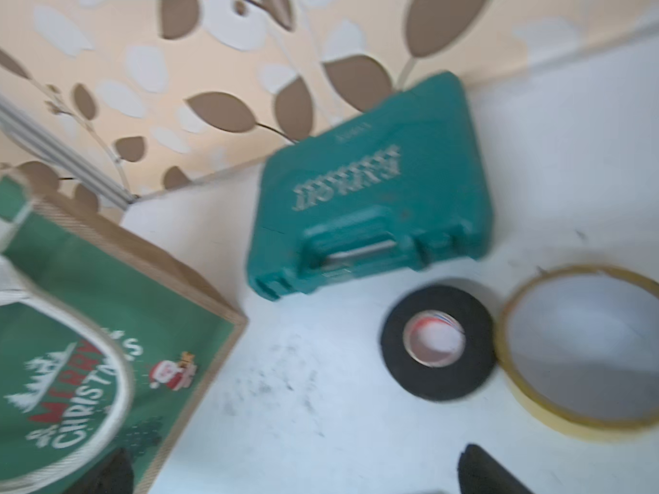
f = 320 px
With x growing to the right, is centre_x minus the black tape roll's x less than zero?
Yes.
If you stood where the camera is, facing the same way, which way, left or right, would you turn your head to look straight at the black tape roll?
Right.
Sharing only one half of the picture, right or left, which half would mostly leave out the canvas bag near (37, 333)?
Right.
